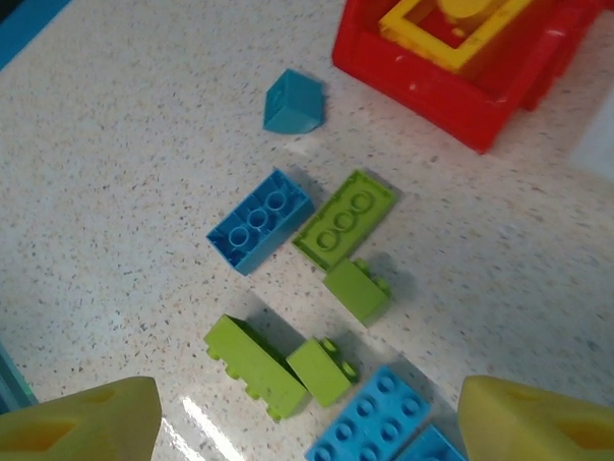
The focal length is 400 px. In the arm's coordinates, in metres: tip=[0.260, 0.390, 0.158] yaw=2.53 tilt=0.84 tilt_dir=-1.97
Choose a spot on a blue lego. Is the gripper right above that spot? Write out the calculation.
Blue lego: pixel (260, 219)
Spot straight below the gripper: (360, 395)
Error right in the image ≈ -0.058 m
Error up in the image ≈ 0.107 m
Image right, in the arm's axes = (cos(yaw), sin(yaw)) = (cos(2.53), sin(2.53)) = (-0.819, 0.574)
Image up, in the arm's axes = (-sin(yaw), cos(yaw)) = (-0.574, -0.819)
Move = error right × image right + error up × image up = -0.058 × (-0.819, 0.574) + 0.107 × (-0.574, -0.819) = (-0.014, -0.121) m
New position = tip + move = (0.260, 0.390) + (-0.014, -0.121) = (0.246, 0.269) m
Distance to move = √((-0.014)² + (-0.121)²) = 0.122 m
Lined up (within 0.02 m)? 0.122 ≥ 0.02, so no
